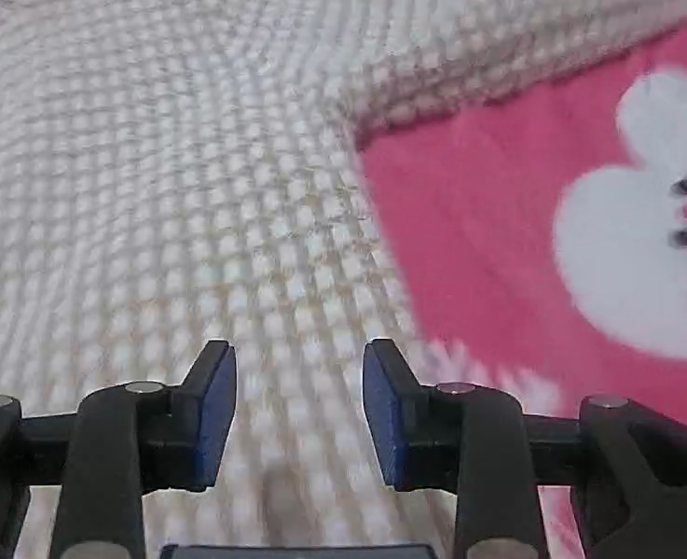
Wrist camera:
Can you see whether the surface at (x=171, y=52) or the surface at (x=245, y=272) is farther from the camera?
the surface at (x=171, y=52)
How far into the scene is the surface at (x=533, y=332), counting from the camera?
25.3 centimetres
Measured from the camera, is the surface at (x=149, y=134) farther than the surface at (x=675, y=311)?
yes
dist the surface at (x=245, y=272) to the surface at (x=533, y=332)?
11.2 centimetres
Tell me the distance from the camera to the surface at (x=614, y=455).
7.8 centimetres
